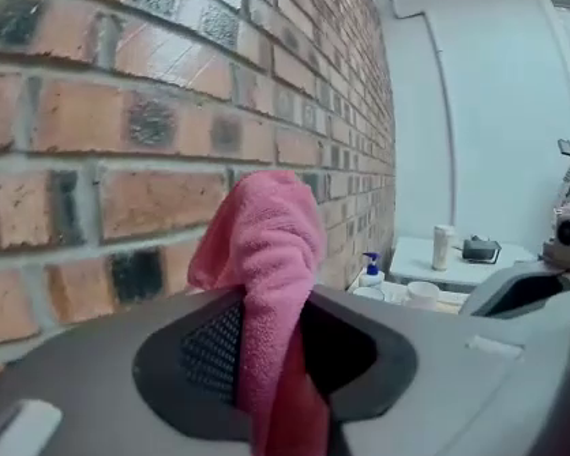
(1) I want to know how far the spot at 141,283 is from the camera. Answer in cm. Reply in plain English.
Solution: I'd estimate 14.2 cm.
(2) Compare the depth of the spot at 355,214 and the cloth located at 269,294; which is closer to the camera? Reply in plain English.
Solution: The cloth located at 269,294 is nearer the lens.
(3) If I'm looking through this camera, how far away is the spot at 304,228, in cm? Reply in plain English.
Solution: The camera is 11.2 cm from the spot at 304,228.
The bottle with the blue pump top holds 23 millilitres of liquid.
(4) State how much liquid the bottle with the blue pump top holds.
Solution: It holds 23 millilitres of liquid.
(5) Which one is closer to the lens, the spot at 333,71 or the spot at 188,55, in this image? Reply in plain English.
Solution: The spot at 188,55, I think.
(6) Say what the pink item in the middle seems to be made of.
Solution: It seems to be made of a soft, fluffy fabric, like microfiber or terry towelling.
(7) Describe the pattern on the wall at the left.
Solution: It has rows of reddish-orange bricks with scattered dark patches, separated by pale grey mortar lines.
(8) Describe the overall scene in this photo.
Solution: A pink cloth hangs from a dark gripper in front of a grey surface, with a brick wall running along the left side. In the background there is a pale wall and a white table holding a few items, including a light-coloured cylindrical container and a dark object. A bottle with a blue pump top stands nearer the brick wall.
